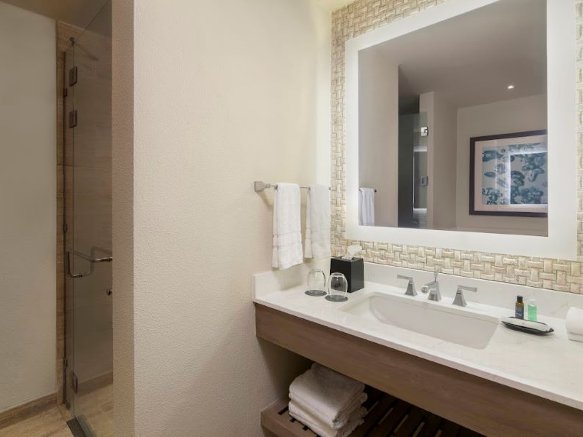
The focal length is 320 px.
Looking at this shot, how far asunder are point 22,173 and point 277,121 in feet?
4.89

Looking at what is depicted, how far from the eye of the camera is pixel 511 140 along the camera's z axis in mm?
1252

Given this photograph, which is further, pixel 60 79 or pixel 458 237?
pixel 60 79

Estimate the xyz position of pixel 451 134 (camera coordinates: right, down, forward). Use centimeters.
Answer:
(71, -37, 141)

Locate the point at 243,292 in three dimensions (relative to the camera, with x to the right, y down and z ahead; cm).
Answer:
(-20, 32, 139)

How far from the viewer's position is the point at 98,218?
1515 mm

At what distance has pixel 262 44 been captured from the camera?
143cm

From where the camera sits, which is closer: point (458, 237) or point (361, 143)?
point (458, 237)

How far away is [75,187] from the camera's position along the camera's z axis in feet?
6.02

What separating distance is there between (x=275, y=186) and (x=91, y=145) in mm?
951

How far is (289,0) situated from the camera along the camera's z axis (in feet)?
5.12

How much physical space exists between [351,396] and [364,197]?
3.07 feet

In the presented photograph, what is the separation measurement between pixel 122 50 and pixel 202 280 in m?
0.85

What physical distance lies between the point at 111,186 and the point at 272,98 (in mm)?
789

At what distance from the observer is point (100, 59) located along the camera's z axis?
146 cm

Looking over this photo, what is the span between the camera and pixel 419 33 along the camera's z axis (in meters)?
1.48

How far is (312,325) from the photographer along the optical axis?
1.21m

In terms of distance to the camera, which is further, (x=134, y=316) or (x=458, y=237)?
(x=458, y=237)

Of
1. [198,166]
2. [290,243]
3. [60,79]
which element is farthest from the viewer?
[60,79]

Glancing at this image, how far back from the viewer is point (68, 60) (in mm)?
1861

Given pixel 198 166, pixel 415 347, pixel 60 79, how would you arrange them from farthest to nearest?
pixel 60 79
pixel 198 166
pixel 415 347

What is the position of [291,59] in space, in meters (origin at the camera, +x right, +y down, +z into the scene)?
(0.00, -0.78, 1.57)

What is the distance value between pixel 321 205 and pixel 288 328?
622mm
